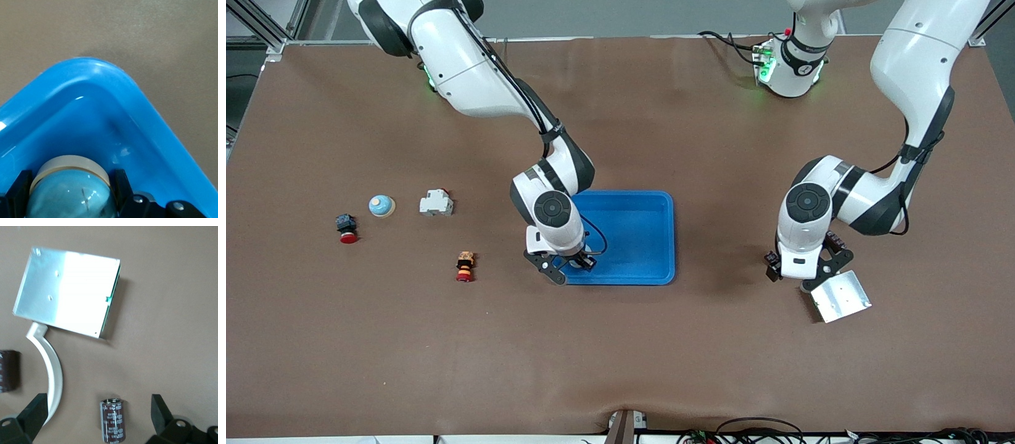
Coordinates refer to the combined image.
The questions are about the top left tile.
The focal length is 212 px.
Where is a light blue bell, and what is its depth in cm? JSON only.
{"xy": [71, 202], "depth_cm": 11.8}
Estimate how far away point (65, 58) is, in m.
0.149
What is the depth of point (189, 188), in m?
0.125
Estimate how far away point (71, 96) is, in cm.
13.7
